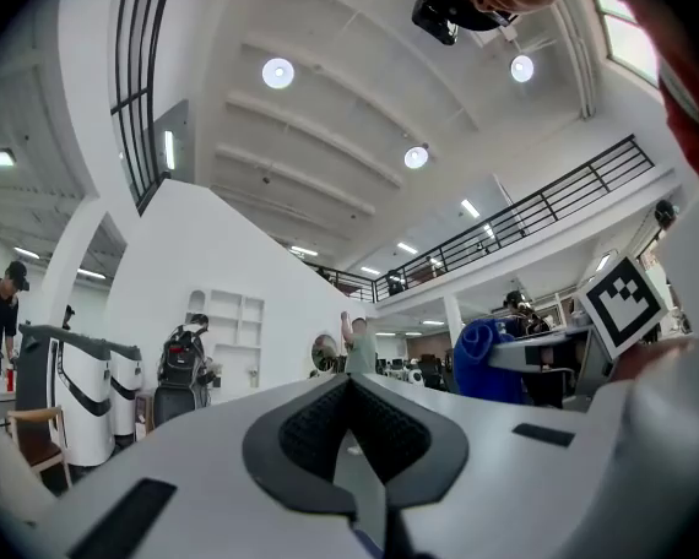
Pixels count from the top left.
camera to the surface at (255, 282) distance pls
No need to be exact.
Approximately 8 ft.
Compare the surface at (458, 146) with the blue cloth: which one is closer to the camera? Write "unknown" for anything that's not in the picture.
The blue cloth sits closer.
